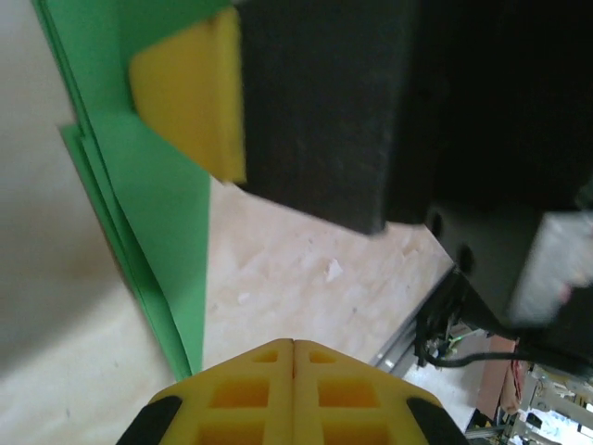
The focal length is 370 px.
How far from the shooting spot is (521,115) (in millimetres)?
67

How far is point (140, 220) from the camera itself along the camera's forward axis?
0.102 metres

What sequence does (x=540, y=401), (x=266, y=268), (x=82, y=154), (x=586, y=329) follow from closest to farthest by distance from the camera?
1. (x=82, y=154)
2. (x=266, y=268)
3. (x=586, y=329)
4. (x=540, y=401)

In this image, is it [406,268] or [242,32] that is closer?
[242,32]

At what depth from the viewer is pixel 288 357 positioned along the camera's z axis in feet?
0.264

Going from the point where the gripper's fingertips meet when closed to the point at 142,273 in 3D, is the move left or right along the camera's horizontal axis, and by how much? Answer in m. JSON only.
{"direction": "left", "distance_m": 0.044}

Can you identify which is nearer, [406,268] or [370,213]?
[370,213]

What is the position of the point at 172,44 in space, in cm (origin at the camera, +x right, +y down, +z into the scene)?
(-2.4, -3.7, 7.3)

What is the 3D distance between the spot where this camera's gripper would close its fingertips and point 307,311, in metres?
0.090

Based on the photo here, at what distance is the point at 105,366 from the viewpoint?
10.6 centimetres

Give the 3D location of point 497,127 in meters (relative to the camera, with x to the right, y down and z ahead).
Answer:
(0.042, -0.020, 0.073)

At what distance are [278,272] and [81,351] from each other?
8.0cm

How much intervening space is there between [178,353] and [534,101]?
12.1cm

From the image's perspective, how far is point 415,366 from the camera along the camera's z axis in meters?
0.351

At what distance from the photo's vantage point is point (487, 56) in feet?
0.234

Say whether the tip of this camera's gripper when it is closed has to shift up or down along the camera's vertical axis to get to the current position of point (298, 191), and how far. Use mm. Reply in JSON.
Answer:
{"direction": "up", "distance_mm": 42}

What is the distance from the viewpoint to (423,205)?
0.087 metres

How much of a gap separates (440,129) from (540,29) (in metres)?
0.024

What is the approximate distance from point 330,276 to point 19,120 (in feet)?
0.484

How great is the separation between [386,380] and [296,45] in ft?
0.213

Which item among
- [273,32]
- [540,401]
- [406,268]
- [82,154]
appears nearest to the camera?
[273,32]

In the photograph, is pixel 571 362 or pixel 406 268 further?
pixel 571 362

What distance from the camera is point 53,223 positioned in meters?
0.086

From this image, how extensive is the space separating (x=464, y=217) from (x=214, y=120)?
0.058 meters

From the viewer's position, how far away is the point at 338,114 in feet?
0.231

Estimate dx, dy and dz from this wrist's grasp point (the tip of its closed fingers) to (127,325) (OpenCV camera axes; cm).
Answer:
(-4.9, -0.4, 1.4)

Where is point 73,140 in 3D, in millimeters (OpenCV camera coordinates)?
(-51, -20, 85)
